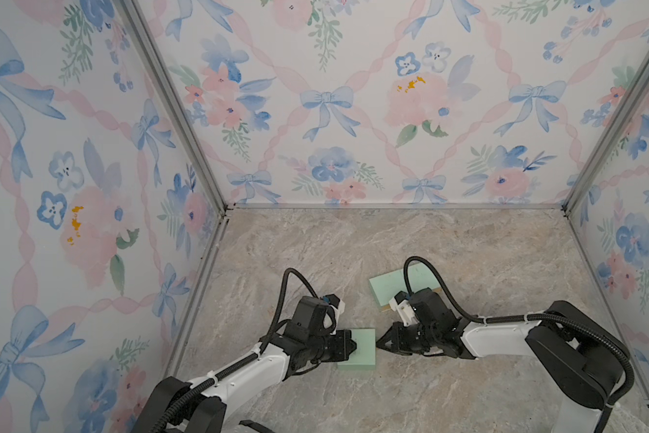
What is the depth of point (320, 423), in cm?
81.5
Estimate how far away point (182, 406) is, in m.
0.425
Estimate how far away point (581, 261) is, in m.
1.103
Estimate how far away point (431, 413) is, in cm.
82.7
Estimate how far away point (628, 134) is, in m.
0.994
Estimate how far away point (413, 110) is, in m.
1.010
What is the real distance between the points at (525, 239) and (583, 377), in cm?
72.7
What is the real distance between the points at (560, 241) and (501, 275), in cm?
24.7
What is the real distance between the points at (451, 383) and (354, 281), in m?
0.376
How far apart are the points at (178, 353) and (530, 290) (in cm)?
96.1
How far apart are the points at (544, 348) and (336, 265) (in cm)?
68.6
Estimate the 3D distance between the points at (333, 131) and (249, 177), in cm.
33.5
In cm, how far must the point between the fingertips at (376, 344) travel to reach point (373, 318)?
9.0
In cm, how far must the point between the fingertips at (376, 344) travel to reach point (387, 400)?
12.8
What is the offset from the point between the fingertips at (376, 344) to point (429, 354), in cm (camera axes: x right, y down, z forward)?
11.8, -0.2, -8.7
